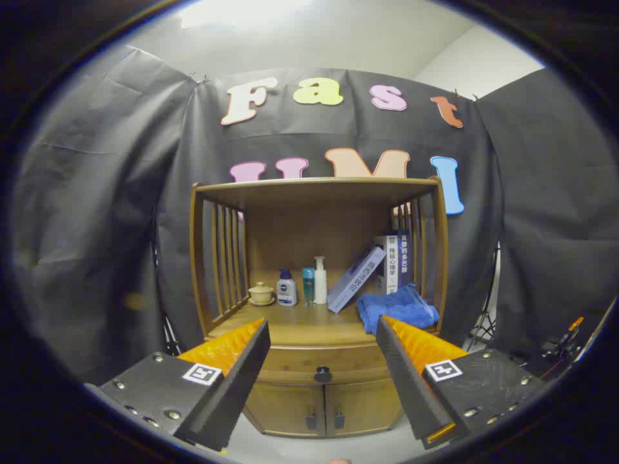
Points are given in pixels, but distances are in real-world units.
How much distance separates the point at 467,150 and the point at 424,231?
805 millimetres

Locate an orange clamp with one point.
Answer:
(561, 342)

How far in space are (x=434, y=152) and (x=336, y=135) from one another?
18.56 inches

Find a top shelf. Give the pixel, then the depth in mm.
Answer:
(316, 187), 453 mm

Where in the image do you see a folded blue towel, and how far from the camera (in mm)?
[397,309], 421 mm

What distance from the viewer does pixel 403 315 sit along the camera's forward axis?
388 mm

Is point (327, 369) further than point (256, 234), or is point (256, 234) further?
point (256, 234)

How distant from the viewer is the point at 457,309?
31.10 inches

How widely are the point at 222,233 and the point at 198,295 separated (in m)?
0.222

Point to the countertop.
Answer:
(300, 326)

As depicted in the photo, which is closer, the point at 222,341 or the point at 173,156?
the point at 222,341

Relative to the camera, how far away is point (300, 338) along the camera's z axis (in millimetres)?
415

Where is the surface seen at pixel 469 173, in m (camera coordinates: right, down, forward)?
(0.786, -0.350, 0.794)

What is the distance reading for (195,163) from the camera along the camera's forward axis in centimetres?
75.8

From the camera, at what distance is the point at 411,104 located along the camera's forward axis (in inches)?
33.00

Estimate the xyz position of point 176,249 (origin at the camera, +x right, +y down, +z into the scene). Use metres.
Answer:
(-0.517, 0.071, 0.698)

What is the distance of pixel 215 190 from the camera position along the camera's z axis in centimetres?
43.0

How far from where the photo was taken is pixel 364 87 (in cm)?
84.6

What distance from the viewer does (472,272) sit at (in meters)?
0.771

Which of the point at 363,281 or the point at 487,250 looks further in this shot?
the point at 487,250

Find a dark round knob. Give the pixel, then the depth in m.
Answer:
[323,373], 0.353 m

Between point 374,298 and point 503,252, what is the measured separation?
92.7 centimetres

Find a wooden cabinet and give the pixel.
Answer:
(320,399)
